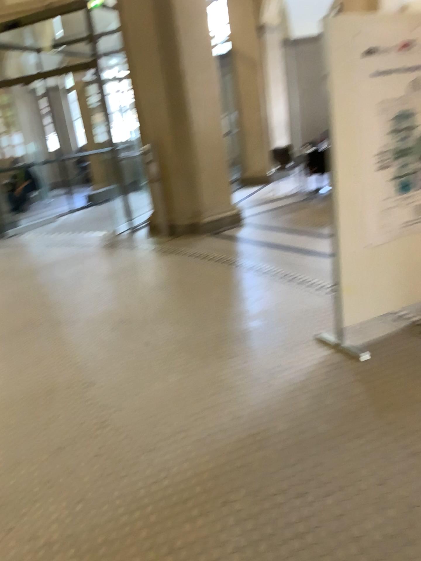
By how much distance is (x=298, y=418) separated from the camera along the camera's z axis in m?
2.39

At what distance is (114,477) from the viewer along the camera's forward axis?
2.17 meters

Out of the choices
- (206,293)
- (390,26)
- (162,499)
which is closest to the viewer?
(162,499)

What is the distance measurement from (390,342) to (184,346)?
140 centimetres

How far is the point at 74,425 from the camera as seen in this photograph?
2.61 m

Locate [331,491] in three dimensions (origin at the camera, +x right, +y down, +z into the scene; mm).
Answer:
(495, 877, 1926)

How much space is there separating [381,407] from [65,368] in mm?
2105

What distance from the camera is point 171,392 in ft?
9.17

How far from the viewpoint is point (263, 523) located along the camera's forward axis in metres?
1.82

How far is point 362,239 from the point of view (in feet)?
9.47

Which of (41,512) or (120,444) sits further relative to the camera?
(120,444)

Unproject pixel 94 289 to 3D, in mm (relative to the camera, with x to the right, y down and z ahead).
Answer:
(-1235, 110, 4914)

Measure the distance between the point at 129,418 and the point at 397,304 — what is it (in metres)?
1.93

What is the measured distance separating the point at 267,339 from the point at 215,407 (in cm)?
85

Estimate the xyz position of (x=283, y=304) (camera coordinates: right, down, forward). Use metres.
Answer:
(0.59, 0.21, 3.85)

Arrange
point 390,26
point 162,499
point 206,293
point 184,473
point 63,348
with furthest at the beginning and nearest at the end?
1. point 206,293
2. point 63,348
3. point 390,26
4. point 184,473
5. point 162,499

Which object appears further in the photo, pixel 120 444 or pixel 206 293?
pixel 206 293

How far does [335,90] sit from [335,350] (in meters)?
1.58

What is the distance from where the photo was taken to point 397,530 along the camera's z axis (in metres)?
1.72

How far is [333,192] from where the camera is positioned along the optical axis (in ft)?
9.00

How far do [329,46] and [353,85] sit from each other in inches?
10.0

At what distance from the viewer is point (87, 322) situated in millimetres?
4062
